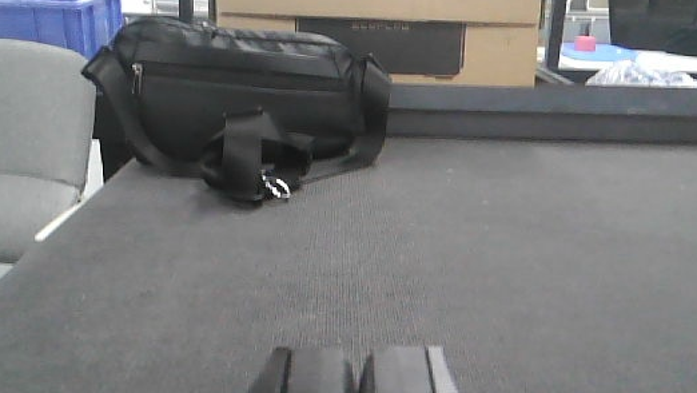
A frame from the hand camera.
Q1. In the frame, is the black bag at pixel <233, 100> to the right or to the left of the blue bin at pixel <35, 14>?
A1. right

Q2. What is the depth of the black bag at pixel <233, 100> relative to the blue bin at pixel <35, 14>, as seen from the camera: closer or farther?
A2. closer

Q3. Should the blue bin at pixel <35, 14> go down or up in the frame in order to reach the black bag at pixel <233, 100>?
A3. down

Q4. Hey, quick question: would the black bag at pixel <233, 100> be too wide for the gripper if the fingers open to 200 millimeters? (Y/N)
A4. Y.

